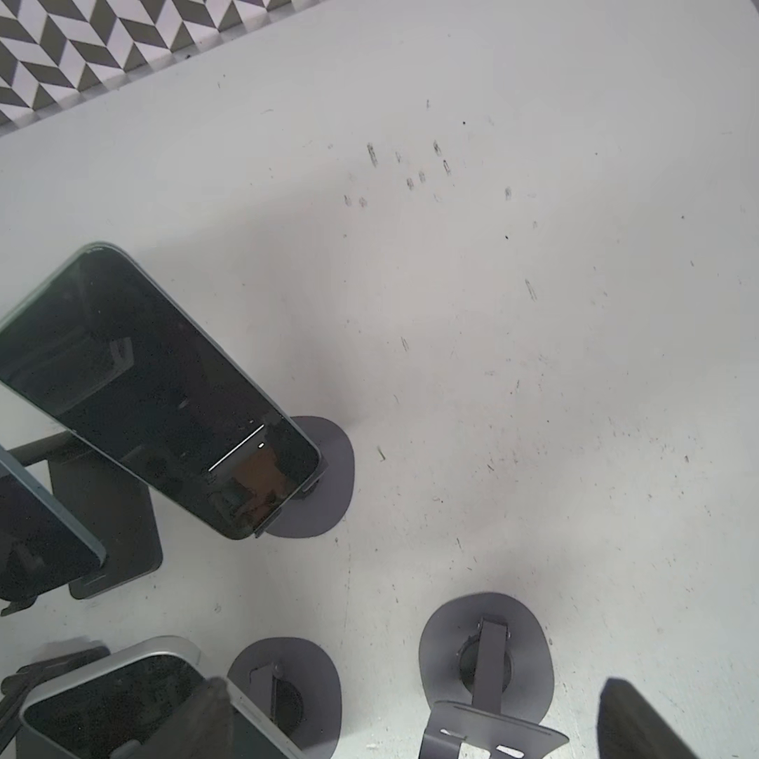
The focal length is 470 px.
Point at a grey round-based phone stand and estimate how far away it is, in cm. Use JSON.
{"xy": [285, 673], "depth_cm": 31.4}
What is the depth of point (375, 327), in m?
0.354
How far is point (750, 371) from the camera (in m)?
0.307
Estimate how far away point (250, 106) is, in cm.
41.2
